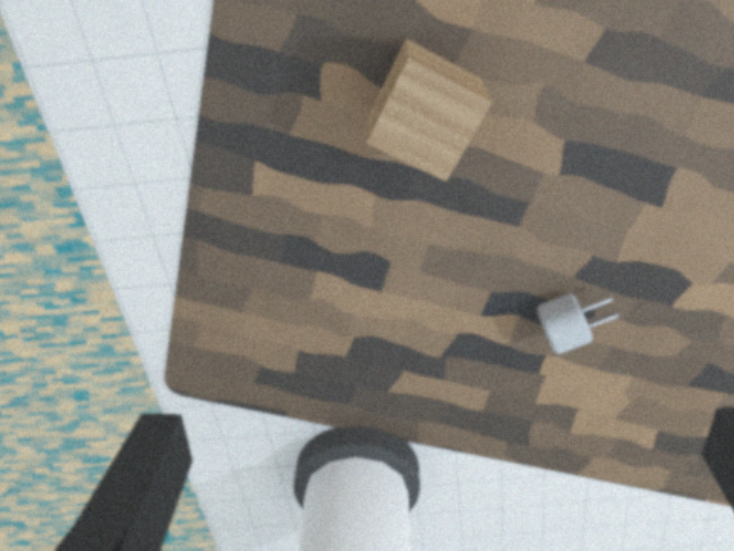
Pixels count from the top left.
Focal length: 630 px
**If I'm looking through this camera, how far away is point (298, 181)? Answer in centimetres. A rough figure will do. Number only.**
34

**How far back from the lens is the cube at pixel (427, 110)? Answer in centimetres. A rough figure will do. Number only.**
27

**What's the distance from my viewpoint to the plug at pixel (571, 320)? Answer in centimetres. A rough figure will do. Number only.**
35

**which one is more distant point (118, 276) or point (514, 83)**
point (118, 276)

